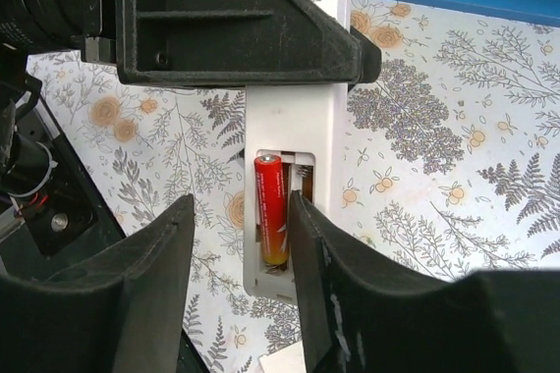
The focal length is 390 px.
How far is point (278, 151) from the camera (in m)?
0.145
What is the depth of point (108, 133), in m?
0.448
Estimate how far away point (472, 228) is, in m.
0.330
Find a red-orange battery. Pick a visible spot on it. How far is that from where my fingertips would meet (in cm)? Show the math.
Where the fingertips would meet: at (242, 204), depth ≈ 14.9 cm
Red-orange battery: at (268, 165), depth ≈ 13.9 cm
Ahead = object depth - fingertip depth = 13.9 - 14.9 = -1.0 cm
Right of the fingertips ≈ 1.0 cm
Down from the fingertips ≈ -1.5 cm
Distance = √(ahead² + right² + down²) = √((-1.0)² + 1.0² + (-1.5)²) = 2.1 cm
